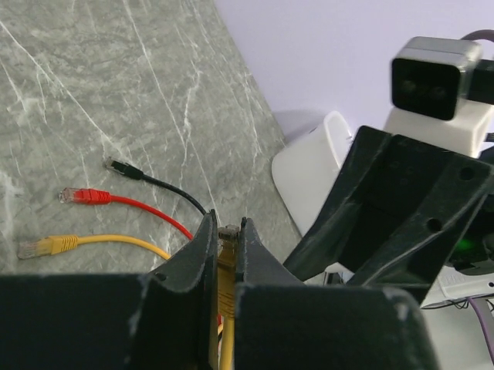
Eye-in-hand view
<question>Distance of the yellow plug @ column 54, row 244 from the gripper fingertips, in centimeters? Answer in JSON.</question>
<answer>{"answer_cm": 17.5}</answer>
<question>Compute the distance along the gripper's forward axis from the finger tips to the red plug @ column 69, row 196. I need it in centimeters. Answer in JSON.</question>
<answer>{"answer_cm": 8.0}</answer>
<question>I'm aiming for the red plug @ column 69, row 196: left or right from here? Answer in JSON.</question>
<answer>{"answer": "left"}</answer>
